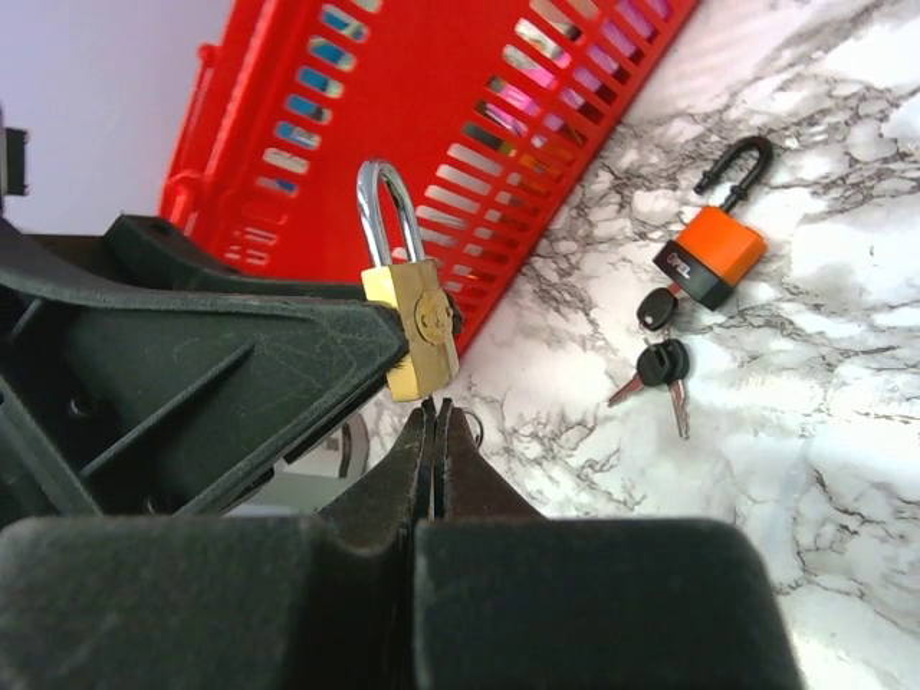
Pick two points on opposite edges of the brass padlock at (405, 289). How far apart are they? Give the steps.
Physical size: about 5.6 cm
Edge pixels: (372, 159), (432, 392)
Apparent size = sqrt((432 - 372)^2 + (392 - 159)^2) = 241 px
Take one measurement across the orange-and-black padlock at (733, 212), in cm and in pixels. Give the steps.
Physical size: about 8.8 cm
Edge pixels: (687, 294), (772, 145)
Apparent size = sqrt((772 - 687)^2 + (294 - 145)^2) = 172 px
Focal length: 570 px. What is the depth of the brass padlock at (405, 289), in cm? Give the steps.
Distance from the camera = focal length * physical size / apparent size = 570 * 5.6 / 241 = 13.2 cm
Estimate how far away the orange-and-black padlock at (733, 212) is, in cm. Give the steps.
Distance from the camera = focal length * physical size / apparent size = 570 * 8.8 / 172 = 29.2 cm
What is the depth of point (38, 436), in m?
0.126
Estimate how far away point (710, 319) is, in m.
0.299
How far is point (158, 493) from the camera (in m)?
0.136
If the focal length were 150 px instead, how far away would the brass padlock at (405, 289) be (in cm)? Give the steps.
Distance from the camera = focal length * physical size / apparent size = 150 * 5.6 / 241 = 3.5 cm
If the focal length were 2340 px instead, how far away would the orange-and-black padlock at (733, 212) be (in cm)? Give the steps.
Distance from the camera = focal length * physical size / apparent size = 2340 * 8.8 / 172 = 119.7 cm
